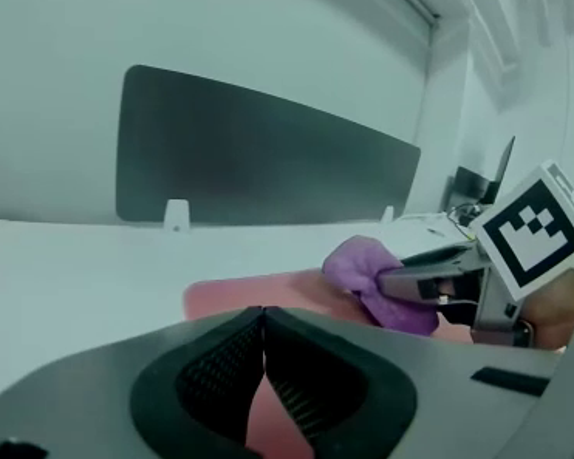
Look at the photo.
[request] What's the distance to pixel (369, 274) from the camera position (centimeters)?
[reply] ~25.9 cm
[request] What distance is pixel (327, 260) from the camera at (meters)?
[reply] ~0.275 m
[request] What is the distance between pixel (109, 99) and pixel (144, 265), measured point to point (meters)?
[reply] ~0.434 m
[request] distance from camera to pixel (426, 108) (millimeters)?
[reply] ~1009 mm
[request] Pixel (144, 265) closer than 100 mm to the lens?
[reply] no
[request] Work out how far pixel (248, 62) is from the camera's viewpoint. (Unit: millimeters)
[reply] ~533 mm
